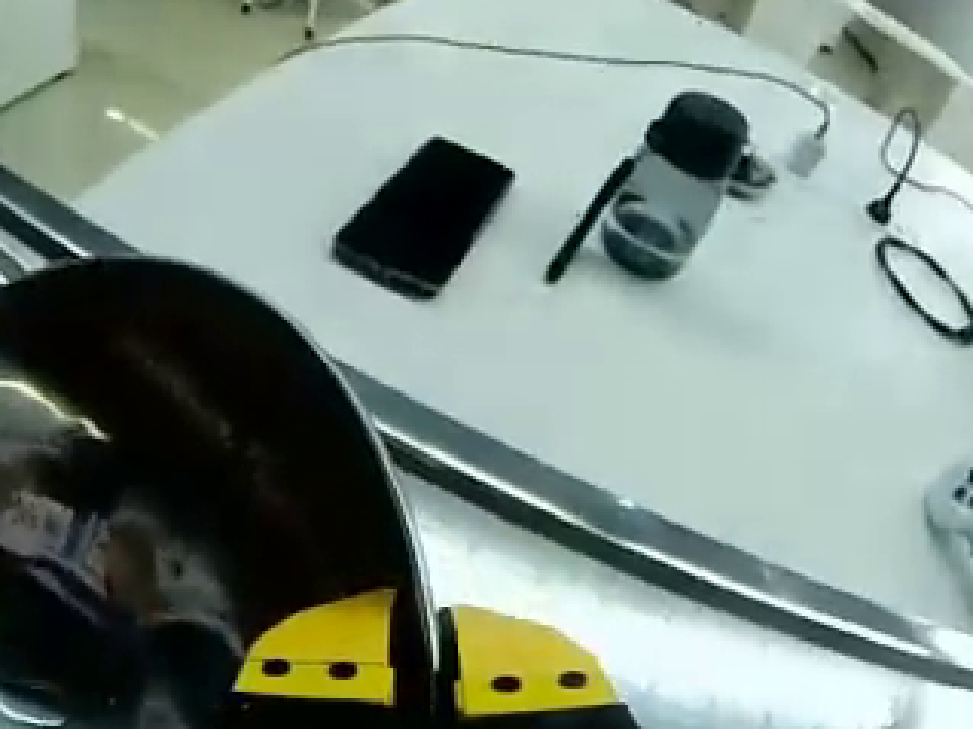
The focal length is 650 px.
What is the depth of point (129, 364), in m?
0.155
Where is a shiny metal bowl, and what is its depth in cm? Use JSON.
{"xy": [114, 471], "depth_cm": 15.7}
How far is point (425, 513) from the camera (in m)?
0.241
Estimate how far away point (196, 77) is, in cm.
201.8
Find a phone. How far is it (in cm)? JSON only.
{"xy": [425, 218], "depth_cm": 43.0}
